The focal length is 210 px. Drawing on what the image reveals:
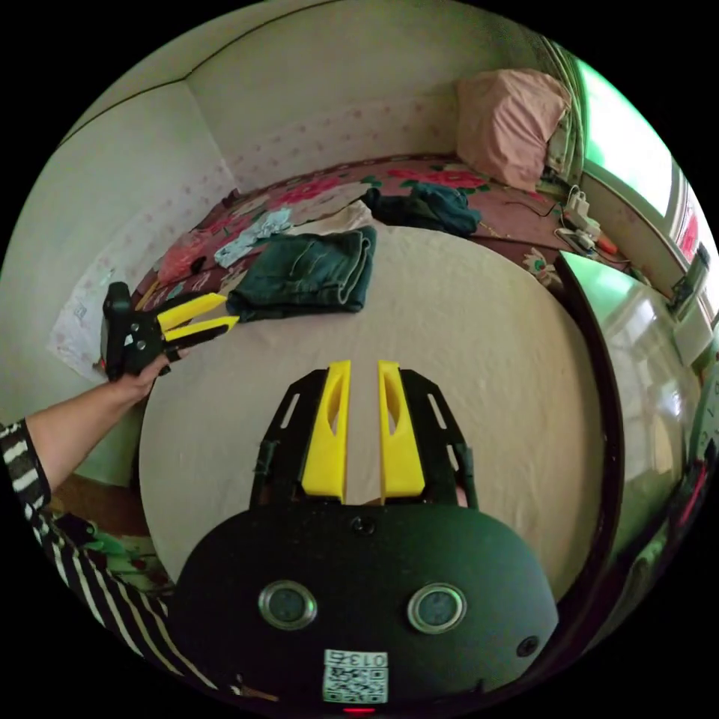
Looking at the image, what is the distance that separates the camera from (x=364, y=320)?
1.231 feet

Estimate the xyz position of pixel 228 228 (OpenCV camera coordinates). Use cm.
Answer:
(-95.7, -97.7, 114.5)

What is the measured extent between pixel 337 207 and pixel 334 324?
805 mm

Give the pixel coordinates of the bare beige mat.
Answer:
[464,359]

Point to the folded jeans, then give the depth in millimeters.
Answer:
[311,272], 393 millimeters

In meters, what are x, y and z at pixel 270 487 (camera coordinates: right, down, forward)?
(-0.031, 0.041, 0.060)

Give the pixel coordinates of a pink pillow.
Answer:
(510, 123)

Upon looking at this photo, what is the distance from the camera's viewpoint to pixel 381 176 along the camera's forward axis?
1022 mm

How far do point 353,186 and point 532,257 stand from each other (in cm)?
105.4

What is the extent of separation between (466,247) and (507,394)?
1.194 ft

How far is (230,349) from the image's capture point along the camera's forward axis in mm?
423

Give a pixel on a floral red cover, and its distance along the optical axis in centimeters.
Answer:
(314, 187), 114.7 centimeters

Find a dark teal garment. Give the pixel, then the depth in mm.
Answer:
[428,206], 494 mm

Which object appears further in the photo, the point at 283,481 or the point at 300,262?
the point at 300,262

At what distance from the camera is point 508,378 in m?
0.27

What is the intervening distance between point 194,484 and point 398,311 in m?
0.52

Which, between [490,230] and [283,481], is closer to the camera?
[283,481]

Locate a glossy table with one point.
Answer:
[636, 352]

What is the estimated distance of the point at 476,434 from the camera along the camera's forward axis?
9.60 inches

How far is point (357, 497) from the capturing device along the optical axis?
0.778ft

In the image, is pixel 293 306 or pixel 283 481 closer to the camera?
pixel 283 481

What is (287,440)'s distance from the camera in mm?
74

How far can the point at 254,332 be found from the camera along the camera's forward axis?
42.9 cm
